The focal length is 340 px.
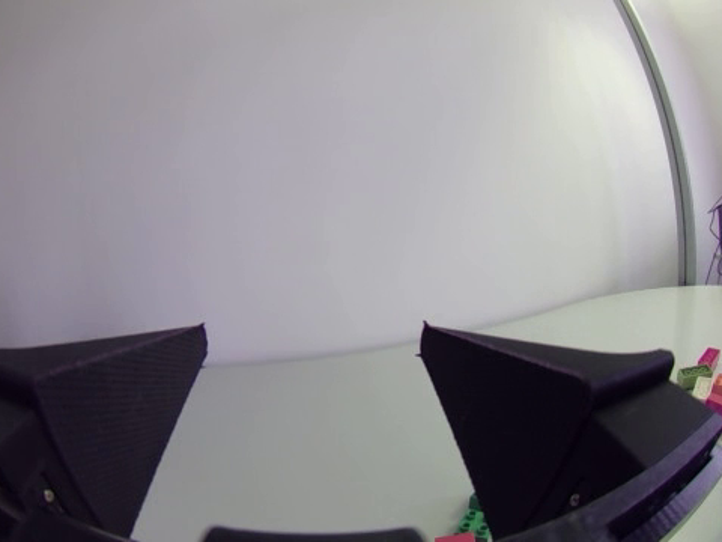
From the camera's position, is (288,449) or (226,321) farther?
(226,321)

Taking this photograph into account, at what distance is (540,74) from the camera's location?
0.816m

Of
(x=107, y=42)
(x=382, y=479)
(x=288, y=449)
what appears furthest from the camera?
(x=107, y=42)

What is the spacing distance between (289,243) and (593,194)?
92.4cm

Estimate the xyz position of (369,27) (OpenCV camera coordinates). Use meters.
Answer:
(0.045, -0.634, 0.739)

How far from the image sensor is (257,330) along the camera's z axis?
786 millimetres

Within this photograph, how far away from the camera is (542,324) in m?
0.772

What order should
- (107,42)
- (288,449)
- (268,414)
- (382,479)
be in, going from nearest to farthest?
(382,479) → (288,449) → (268,414) → (107,42)

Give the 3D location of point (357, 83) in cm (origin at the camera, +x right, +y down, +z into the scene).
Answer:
(0.3, -45.8, 75.4)

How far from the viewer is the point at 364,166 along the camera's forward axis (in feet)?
2.555

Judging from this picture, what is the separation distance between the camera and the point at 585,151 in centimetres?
85.9

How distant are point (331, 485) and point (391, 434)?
12.7 centimetres

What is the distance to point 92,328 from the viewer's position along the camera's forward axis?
721 mm

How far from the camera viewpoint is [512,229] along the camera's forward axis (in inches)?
33.28

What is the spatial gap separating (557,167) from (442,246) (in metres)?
0.443

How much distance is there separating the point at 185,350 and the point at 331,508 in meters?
0.307

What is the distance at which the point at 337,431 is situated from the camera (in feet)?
1.511

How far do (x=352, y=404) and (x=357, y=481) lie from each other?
203 mm

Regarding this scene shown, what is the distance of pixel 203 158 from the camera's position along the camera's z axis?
0.724m

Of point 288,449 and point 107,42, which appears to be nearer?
point 288,449

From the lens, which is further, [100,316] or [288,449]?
[100,316]

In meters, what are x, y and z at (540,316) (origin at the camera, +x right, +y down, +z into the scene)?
(0.485, 0.128, 0.823)

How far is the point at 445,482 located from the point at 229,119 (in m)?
0.829
